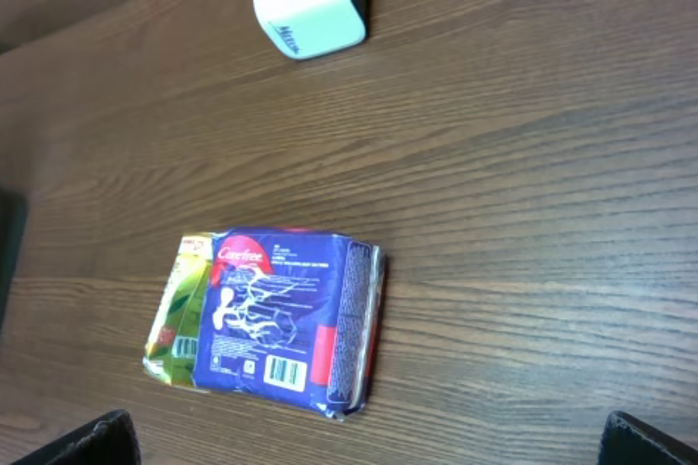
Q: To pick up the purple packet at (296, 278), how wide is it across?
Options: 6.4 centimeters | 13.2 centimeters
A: 13.2 centimeters
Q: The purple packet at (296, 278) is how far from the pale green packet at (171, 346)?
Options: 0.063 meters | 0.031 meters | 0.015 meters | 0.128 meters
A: 0.128 meters
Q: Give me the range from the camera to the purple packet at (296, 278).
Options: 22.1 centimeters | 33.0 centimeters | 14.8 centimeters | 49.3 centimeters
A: 33.0 centimeters
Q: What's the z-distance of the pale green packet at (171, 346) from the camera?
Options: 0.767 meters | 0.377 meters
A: 0.377 meters
